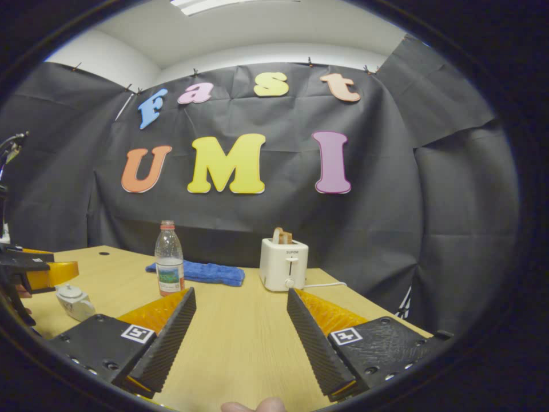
- Depth to pixel [131, 158], please. (in centimeters)
- 84.1 cm
- distance camera pixel [158, 154]
(in centimeters)
- 82.8 cm
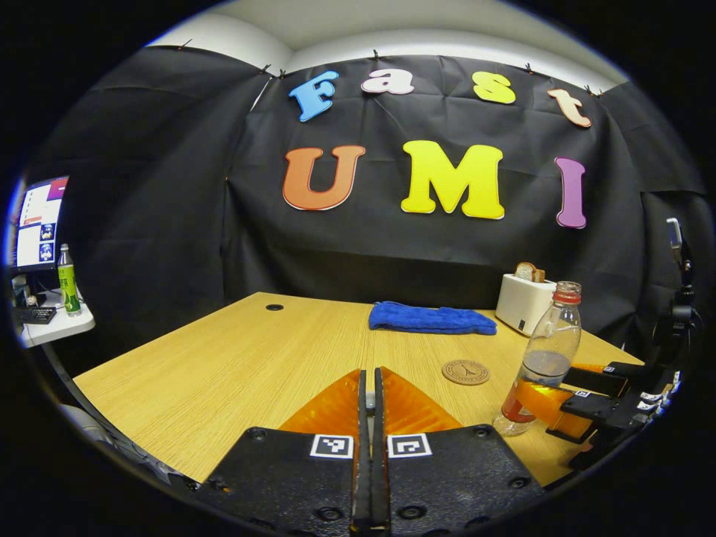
- Depth to the round cork coaster at [465, 371], please. (in centimeters)
- 34.5 cm
- distance camera pixel [470, 180]
(in centimeters)
- 65.6 cm
